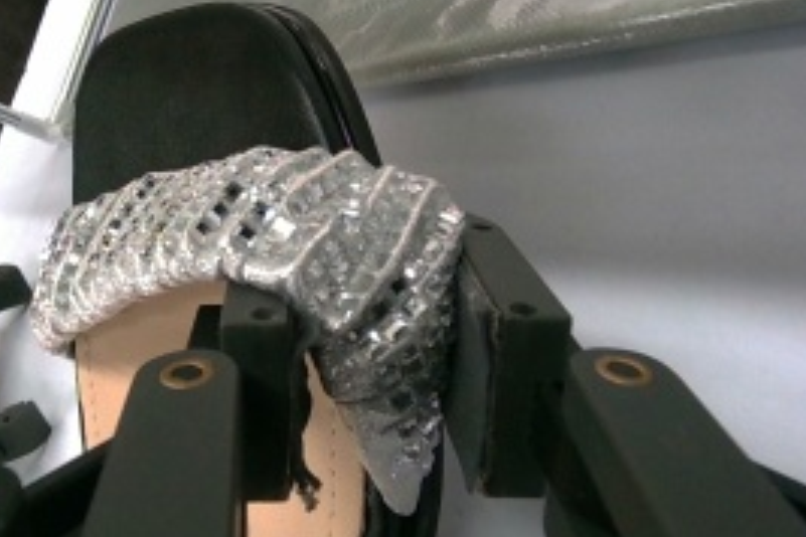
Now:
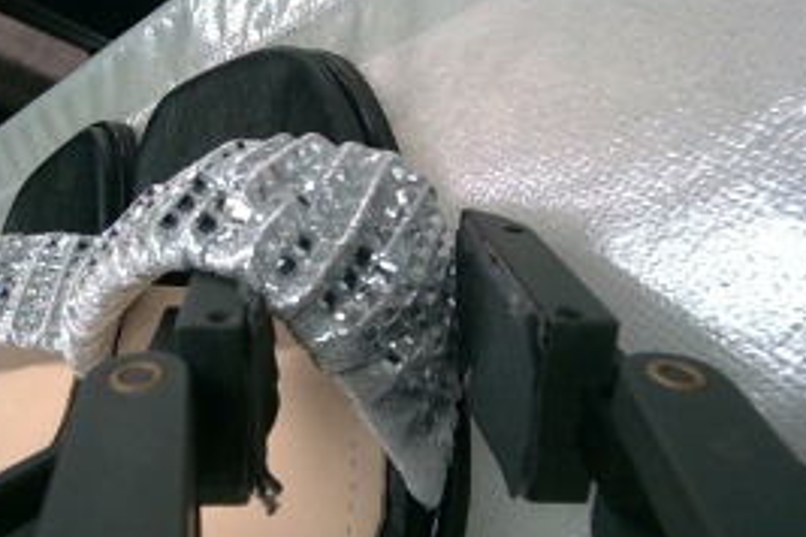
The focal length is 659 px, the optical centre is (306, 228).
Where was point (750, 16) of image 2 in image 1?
out of view
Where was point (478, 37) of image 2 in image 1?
out of view
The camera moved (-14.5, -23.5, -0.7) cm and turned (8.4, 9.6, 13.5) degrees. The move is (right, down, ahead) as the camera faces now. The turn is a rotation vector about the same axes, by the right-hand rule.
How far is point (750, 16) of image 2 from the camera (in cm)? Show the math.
Same point in image 1: out of view, so can't triangulate
Depth ≈ 8.9 cm
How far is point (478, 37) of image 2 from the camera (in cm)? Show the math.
Same point in image 1: out of view, so can't triangulate
Depth ≈ 12.0 cm
